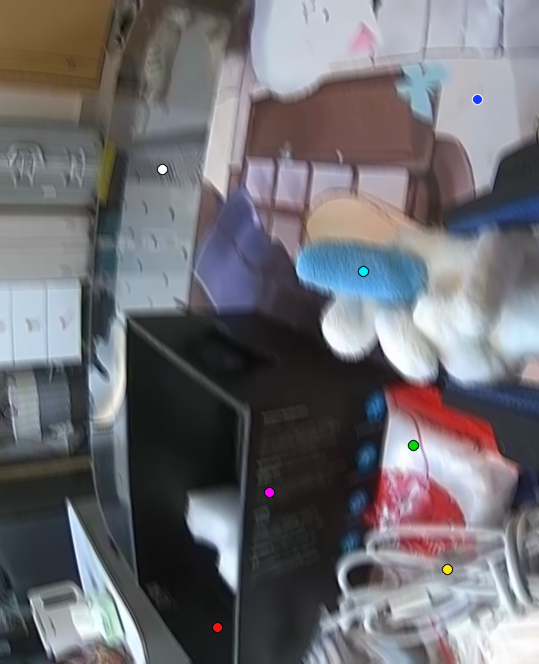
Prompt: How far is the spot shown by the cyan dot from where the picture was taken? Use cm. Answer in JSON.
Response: {"estimate_cm": 11.1}

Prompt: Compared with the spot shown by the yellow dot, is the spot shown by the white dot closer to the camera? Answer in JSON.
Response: {"estimate": false}

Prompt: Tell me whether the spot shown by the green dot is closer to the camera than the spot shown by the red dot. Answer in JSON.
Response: {"estimate": true}

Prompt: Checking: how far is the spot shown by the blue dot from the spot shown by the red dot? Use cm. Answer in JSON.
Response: {"estimate_cm": 29.3}

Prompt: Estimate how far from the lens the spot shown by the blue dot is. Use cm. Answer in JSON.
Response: {"estimate_cm": 15.2}

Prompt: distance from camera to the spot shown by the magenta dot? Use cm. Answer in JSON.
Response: {"estimate_cm": 16.0}

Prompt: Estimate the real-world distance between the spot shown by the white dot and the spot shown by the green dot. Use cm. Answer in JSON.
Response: {"estimate_cm": 32.4}

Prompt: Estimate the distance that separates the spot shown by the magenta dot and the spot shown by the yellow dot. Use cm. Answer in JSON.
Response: {"estimate_cm": 6.3}

